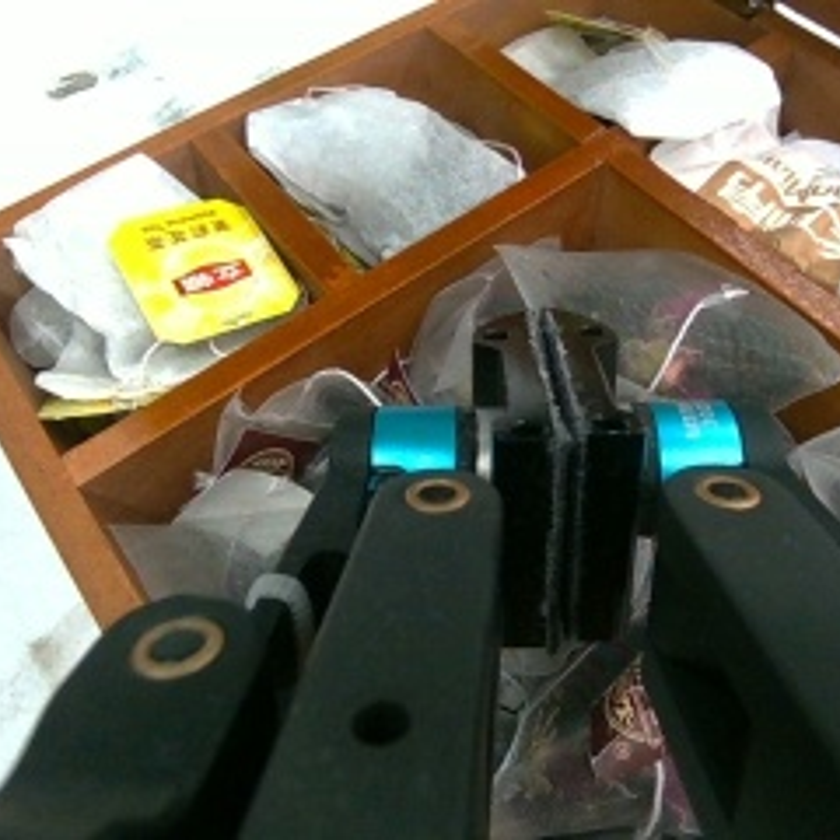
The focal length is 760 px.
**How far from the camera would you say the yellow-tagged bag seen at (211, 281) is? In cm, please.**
14.5 cm.

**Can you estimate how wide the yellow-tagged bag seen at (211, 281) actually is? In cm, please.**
2.6 cm.

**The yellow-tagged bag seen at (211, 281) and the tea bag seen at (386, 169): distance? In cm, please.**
4.3 cm.

